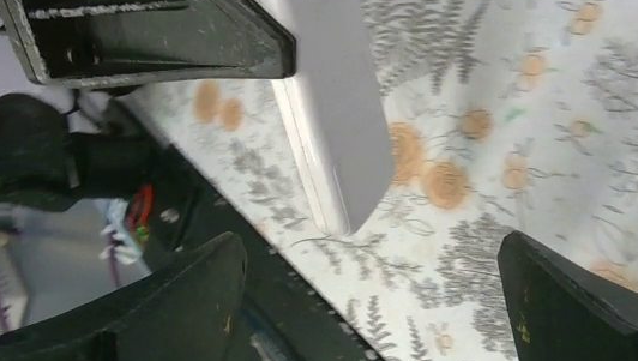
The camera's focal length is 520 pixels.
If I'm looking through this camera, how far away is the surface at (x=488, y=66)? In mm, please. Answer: 281 millimeters
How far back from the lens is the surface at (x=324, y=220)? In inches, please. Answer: 7.8 inches
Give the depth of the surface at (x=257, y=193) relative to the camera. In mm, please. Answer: 418 millimeters
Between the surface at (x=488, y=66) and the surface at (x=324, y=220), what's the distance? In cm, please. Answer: 14.7 centimeters
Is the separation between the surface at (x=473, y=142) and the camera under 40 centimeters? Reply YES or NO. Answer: YES
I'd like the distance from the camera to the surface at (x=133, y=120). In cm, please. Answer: 55.5 centimeters
